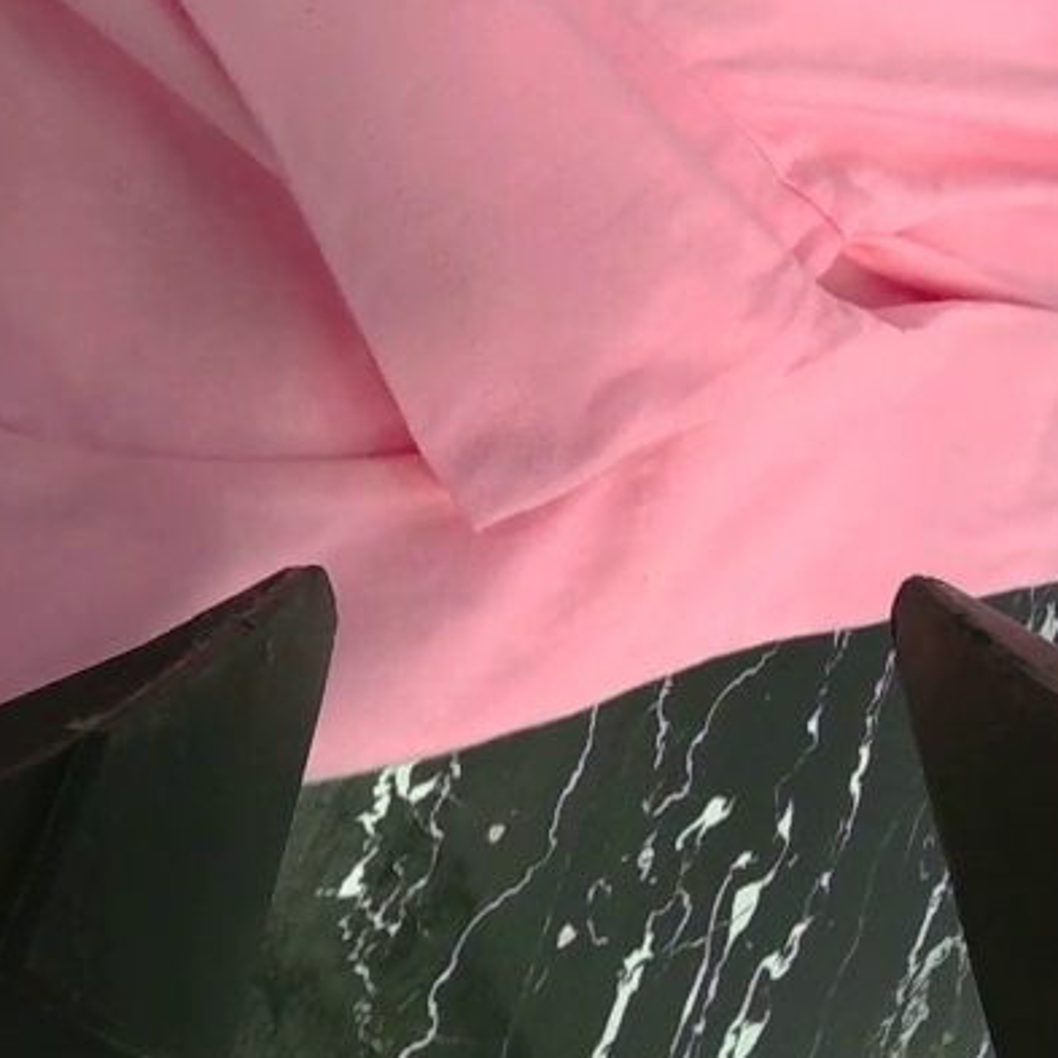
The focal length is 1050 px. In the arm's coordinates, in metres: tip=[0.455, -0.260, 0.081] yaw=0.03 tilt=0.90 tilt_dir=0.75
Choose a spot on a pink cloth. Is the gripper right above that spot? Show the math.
Pink cloth: at (631, 240)
Going straight down, the gripper lands at: (406, 511)
Gap right in the picture ~ 0.039 m
Gap up in the picture ~ 0.046 m
Picture right, in the arm's axes = (cos(yaw), sin(yaw)) = (cos(0.03), sin(0.03)) = (1.000, 0.030)
Picture up, in the arm's axes = (-sin(yaw), cos(yaw)) = (-0.030, 1.000)
Move = gap right * picture right + gap up * picture up = 0.039 * (1.000, 0.030) + 0.046 * (-0.030, 1.000) = (0.038, 0.047) m
New position = tip + move = (0.455, -0.260) + (0.038, 0.047) = (0.493, -0.213) m
Length of the move = sqrt(0.038**2 + 0.047**2) = 0.060 m
Lined up (within 0.02 m)? 0.060 >= 0.02, so no
